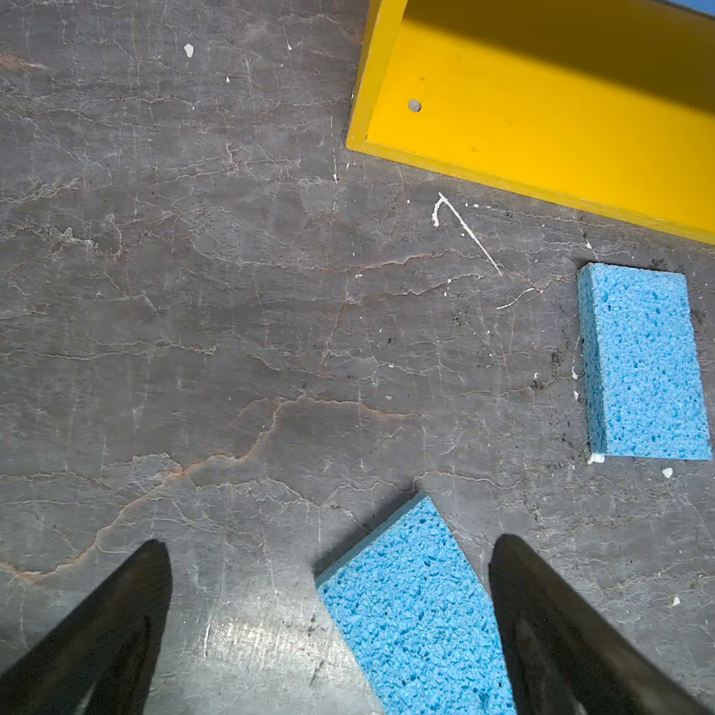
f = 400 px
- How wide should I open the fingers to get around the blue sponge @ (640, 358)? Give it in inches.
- approximately 3.1 inches
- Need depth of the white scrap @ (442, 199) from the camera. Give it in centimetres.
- approximately 28.5 centimetres
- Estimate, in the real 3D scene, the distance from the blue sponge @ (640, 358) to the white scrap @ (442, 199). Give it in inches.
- approximately 6.5 inches
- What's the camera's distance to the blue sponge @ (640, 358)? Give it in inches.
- approximately 10.5 inches
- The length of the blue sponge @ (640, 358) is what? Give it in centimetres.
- approximately 11.9 centimetres
